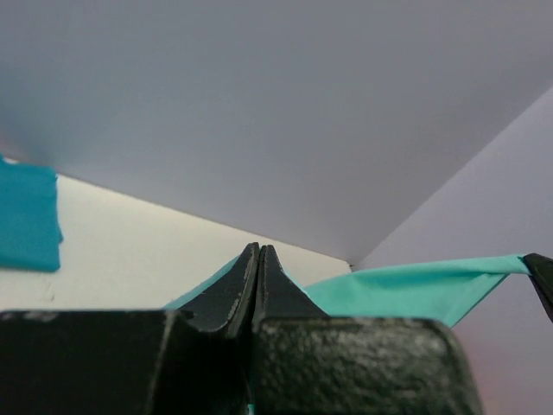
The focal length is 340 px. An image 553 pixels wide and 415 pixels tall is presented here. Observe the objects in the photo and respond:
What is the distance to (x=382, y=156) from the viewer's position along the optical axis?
0.835 m

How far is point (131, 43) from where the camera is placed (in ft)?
1.749

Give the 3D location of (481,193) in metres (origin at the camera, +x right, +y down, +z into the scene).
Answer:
(0.556, -0.049, 0.905)

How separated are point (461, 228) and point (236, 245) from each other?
61.9 centimetres

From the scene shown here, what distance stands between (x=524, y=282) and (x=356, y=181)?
1.506 feet

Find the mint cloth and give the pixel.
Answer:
[423,290]

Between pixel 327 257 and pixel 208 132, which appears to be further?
pixel 327 257

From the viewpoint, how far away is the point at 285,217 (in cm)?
90.8

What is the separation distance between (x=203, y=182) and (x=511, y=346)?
2.661ft

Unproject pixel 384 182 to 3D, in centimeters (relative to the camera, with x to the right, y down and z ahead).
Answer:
(29.2, -7.6, 90.5)

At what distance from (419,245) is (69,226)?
35.46 inches

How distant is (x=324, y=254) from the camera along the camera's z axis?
1073 millimetres

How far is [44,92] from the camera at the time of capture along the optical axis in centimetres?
55.6

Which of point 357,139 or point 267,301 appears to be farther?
point 357,139

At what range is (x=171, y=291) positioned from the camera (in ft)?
2.042

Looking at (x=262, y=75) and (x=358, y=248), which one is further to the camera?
(x=358, y=248)

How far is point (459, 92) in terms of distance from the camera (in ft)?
2.471

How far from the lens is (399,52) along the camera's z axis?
0.652 metres
